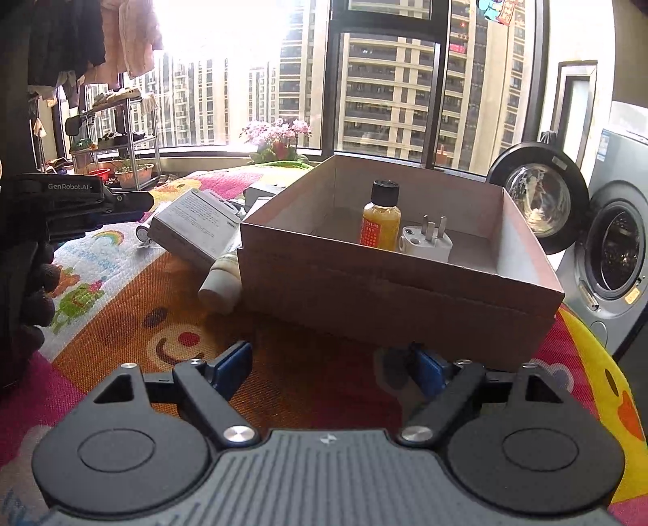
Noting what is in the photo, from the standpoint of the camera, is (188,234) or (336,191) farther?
(336,191)

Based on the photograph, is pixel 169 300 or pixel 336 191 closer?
pixel 169 300

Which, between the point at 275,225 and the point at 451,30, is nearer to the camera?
the point at 275,225

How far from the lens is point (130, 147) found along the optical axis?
176.8 cm

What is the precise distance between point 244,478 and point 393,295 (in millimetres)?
140

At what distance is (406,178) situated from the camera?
0.318 meters

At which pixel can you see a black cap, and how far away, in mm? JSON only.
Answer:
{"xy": [385, 194], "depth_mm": 217}

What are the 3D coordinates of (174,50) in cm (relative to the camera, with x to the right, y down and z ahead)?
(-124.7, -181.7, 170.0)

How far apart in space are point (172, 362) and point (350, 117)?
6.629ft

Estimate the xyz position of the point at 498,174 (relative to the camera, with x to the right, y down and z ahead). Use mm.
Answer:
(760, -445, 1142)

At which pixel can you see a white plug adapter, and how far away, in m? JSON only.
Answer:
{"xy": [425, 242], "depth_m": 0.262}

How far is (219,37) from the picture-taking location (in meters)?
1.642

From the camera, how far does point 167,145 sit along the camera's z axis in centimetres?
222.1

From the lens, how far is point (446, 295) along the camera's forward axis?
0.519ft

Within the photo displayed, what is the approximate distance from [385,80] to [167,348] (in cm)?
201.8

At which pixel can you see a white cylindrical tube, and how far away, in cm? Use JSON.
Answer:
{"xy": [218, 285], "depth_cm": 20.0}

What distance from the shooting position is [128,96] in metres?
1.565

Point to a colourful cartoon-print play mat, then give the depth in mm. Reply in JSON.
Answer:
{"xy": [134, 300], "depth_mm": 216}

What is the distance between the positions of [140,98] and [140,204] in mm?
2333

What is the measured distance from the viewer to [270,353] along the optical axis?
0.612 ft

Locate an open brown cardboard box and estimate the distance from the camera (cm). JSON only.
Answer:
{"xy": [399, 279], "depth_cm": 16.4}

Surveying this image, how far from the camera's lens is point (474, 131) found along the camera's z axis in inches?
67.20
